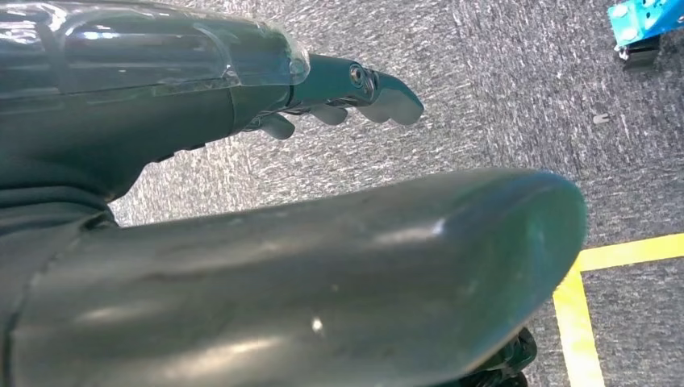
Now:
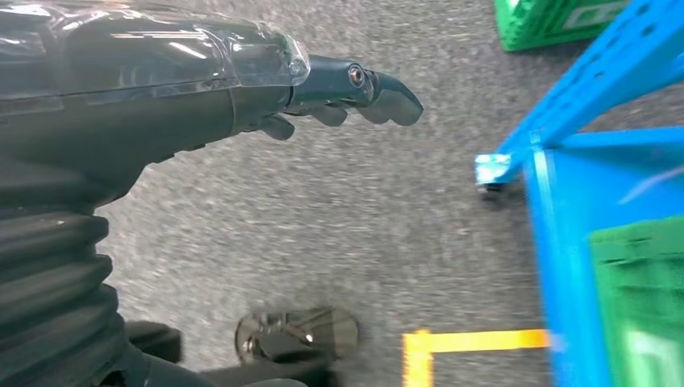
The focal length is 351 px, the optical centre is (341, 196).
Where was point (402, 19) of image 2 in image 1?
out of view
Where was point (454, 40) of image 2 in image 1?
out of view
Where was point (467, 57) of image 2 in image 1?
out of view
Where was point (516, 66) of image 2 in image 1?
out of view
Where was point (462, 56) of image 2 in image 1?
out of view
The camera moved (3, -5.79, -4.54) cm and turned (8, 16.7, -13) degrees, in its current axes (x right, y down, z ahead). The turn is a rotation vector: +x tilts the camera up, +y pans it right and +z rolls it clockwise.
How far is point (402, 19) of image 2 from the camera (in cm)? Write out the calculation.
In image 1: out of view, so can't triangulate
Depth by eye ≈ 49.3 cm
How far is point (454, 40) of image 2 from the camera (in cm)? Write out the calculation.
In image 1: out of view, so can't triangulate
Depth by eye ≈ 47.5 cm
